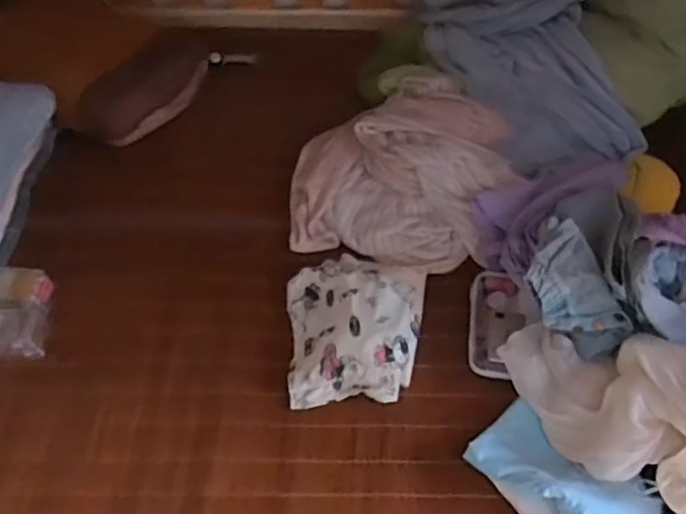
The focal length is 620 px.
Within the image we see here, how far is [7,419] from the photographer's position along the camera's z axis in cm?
114.5

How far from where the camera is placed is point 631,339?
100.3cm

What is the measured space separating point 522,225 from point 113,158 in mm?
979

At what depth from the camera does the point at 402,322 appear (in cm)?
114.8

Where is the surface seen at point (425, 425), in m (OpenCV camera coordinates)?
(0.146, 0.296, 1.072)

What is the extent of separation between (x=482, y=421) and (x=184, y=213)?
845 millimetres

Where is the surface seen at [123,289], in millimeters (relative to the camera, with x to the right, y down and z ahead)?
(-474, 72, 1388)

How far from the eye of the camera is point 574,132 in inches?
56.77

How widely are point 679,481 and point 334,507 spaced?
0.548m

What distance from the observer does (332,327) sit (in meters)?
1.148

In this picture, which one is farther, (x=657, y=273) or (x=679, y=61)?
(x=679, y=61)

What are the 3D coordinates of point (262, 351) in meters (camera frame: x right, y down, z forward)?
(-0.155, 0.184, 1.211)

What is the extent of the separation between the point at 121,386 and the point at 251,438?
292 millimetres

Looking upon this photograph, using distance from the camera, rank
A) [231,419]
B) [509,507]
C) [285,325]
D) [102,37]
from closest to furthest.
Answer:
1. [509,507]
2. [231,419]
3. [285,325]
4. [102,37]

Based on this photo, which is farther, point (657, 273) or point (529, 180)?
point (529, 180)

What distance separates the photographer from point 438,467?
1037 millimetres

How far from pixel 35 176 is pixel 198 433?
2.506ft

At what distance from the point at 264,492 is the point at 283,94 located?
98.3cm

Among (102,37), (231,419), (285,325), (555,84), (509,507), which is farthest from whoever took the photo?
(102,37)

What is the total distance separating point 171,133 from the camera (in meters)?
1.604

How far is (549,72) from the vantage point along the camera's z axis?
57.58 inches

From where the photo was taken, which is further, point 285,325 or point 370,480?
point 285,325

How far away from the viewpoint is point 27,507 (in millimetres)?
1056
